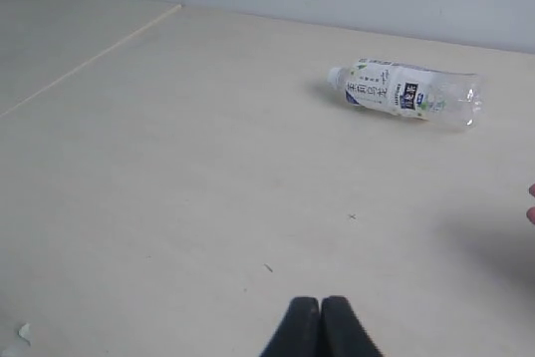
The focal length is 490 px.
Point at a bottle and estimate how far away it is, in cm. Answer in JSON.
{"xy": [395, 88], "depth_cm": 59.2}
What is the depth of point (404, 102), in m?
0.592
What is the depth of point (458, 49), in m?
0.720
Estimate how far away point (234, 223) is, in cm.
55.7
